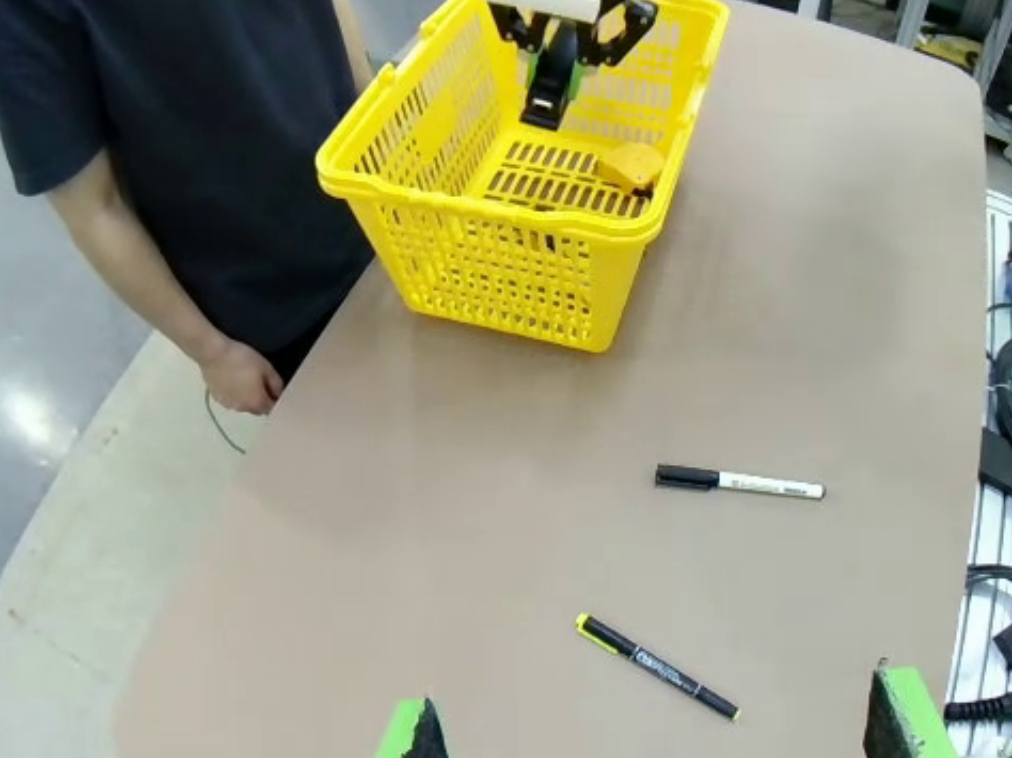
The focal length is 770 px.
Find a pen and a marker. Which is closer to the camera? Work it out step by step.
Pen: at (658, 667), depth ≈ 53.5 cm
Marker: at (737, 483), depth ≈ 60.7 cm
Compare the depths: 53.5 < 60.7
Answer: pen
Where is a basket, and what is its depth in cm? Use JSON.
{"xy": [500, 267], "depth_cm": 56.9}
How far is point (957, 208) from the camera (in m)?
0.791
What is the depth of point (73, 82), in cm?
48.7
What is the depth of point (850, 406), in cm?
65.3
